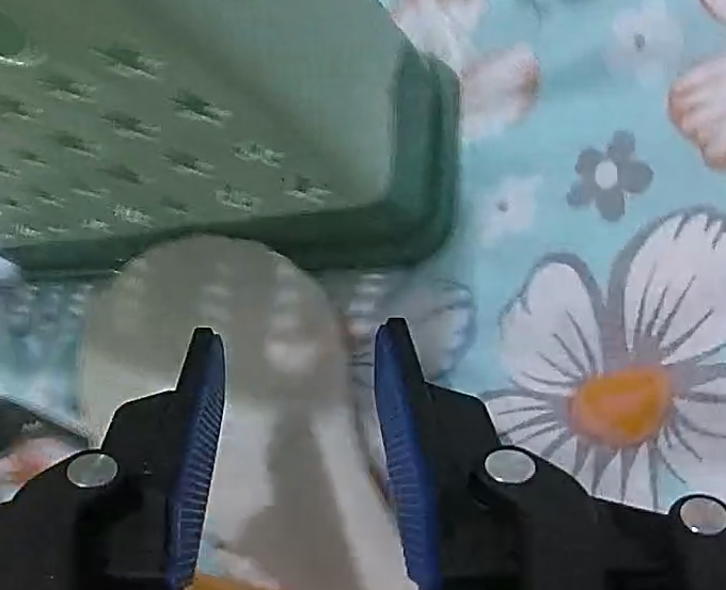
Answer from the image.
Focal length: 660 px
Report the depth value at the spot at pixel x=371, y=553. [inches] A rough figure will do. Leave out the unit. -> 5
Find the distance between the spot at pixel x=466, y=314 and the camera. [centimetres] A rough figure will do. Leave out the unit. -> 13
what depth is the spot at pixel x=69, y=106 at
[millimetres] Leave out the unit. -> 109
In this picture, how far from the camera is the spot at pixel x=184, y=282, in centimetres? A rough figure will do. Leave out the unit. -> 17
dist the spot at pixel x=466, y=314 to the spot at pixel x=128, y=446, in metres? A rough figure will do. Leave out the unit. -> 0.07
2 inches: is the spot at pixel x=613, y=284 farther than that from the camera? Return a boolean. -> true
